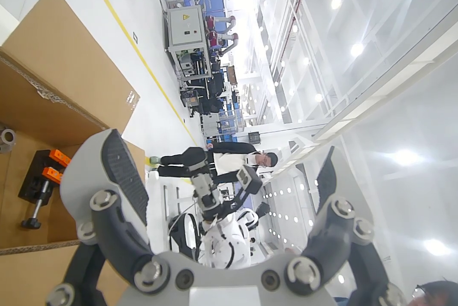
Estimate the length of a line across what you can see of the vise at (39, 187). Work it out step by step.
True span: about 5.3 cm
Edges: (23, 181), (52, 193)
Apparent span = sqrt((52 - 23)^2 + (193 - 181)^2) = 31 px
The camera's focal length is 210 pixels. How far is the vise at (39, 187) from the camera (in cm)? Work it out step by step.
Distance from the camera = focal length * true span / apparent span = 210 * 5.3 / 31 = 35.9 cm
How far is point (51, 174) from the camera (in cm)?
36.7
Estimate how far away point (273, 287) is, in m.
0.063
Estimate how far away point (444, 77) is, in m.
2.595
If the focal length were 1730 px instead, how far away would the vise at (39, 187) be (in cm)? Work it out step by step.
Distance from the camera = focal length * true span / apparent span = 1730 * 5.3 / 31 = 295.8 cm
